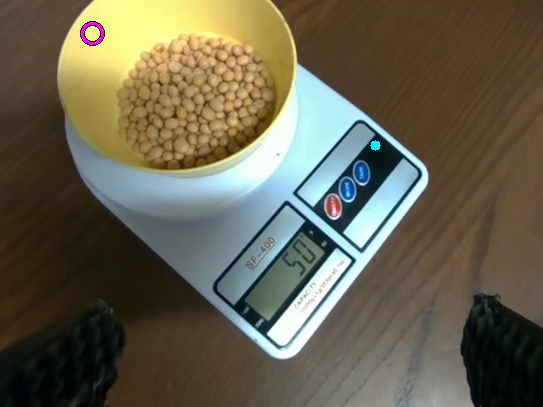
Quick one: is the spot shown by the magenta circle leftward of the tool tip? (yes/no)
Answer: yes
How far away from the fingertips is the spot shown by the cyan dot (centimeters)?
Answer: 18.5 cm
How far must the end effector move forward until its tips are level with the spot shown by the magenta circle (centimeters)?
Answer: 15.8 cm
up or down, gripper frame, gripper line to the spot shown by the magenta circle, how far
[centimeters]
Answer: up: 4.9 cm
